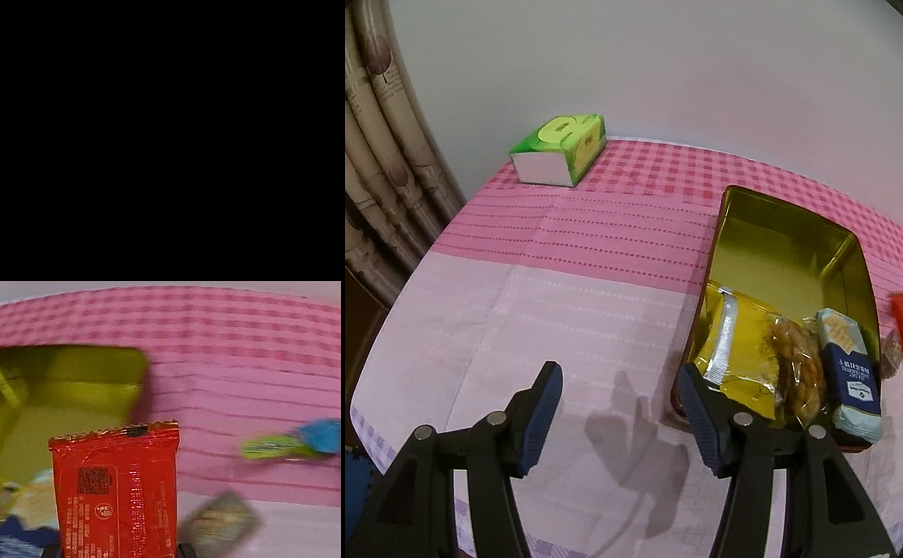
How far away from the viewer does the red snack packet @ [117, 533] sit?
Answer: 101 mm
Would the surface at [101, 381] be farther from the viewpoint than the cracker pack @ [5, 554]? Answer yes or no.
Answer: yes
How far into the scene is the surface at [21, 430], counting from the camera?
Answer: 269 mm
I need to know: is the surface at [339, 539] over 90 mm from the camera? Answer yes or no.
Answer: yes
